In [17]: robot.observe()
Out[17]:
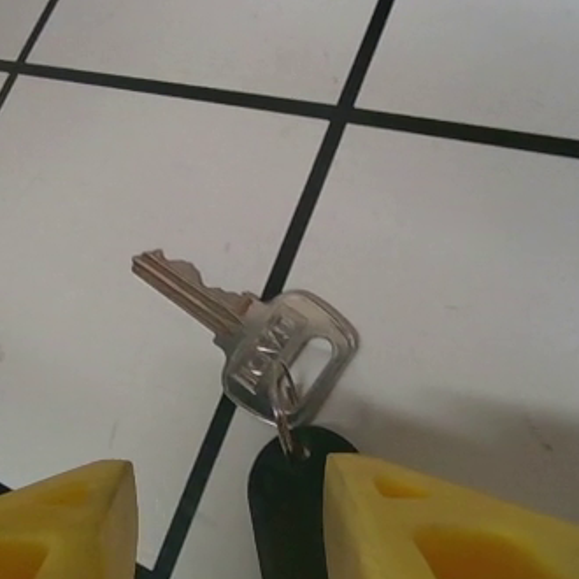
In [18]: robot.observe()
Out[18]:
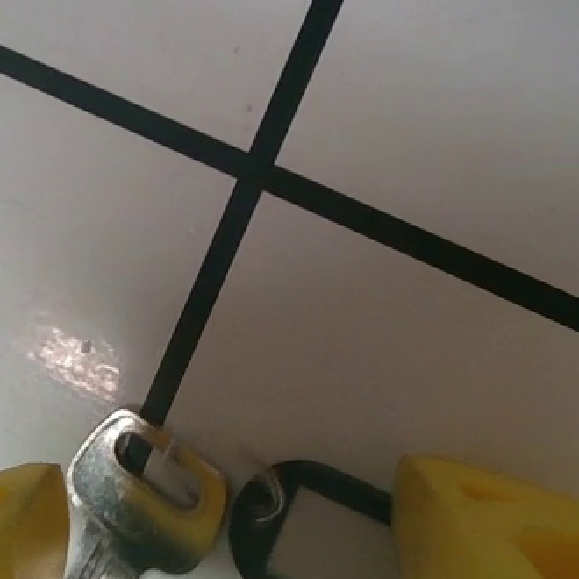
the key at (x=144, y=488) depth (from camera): 0.11m
